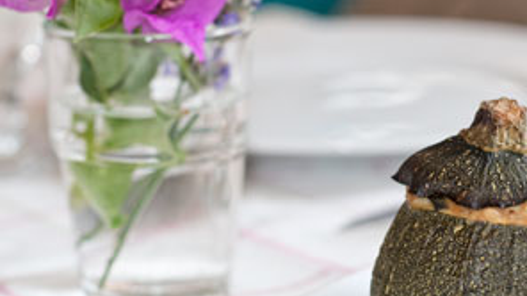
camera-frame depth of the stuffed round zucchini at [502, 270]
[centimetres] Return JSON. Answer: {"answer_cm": 55.2}
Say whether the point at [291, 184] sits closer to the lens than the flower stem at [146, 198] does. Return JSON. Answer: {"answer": false}
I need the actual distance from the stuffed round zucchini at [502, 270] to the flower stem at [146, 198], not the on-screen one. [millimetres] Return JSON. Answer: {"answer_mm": 176}
